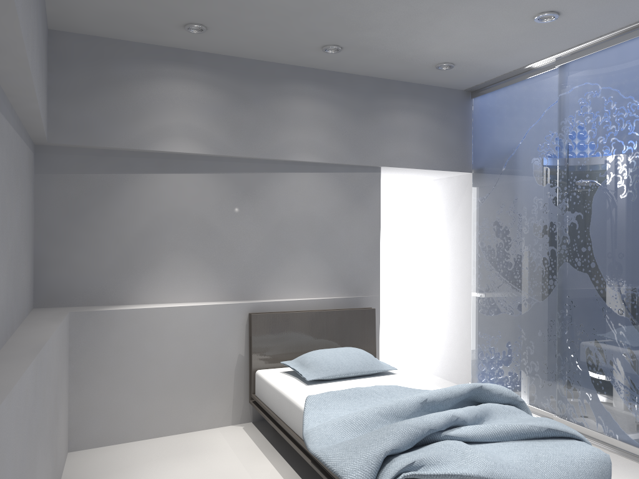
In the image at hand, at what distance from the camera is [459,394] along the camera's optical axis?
2910 millimetres

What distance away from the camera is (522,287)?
447 cm

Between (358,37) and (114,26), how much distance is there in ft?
5.26

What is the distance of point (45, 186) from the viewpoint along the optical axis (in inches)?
147

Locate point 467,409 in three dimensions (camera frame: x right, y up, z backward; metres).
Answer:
(0.71, -0.82, -2.67)

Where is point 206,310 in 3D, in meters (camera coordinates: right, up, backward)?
(-0.81, -0.51, -3.98)

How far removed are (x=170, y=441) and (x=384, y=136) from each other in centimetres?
290

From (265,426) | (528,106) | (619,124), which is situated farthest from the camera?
(528,106)

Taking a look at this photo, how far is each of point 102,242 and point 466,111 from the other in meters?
3.32

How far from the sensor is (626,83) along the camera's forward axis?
3.59 m

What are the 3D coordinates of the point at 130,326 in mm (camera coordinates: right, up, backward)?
(-1275, -586, -3725)

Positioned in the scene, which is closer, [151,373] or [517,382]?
[151,373]

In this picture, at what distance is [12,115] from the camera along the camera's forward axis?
2626 millimetres

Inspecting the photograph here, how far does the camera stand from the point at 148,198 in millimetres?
3993

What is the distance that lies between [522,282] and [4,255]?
3.66 meters

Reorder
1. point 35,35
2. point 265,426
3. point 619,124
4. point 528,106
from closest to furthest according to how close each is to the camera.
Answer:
point 35,35 → point 619,124 → point 265,426 → point 528,106

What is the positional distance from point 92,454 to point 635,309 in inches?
141

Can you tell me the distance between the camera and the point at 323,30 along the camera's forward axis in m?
3.63

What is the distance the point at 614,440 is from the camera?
3.65 meters

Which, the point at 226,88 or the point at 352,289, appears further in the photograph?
the point at 352,289

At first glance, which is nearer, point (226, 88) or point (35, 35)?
point (35, 35)

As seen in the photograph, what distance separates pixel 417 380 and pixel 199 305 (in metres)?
1.61

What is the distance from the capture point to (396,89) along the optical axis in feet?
15.6
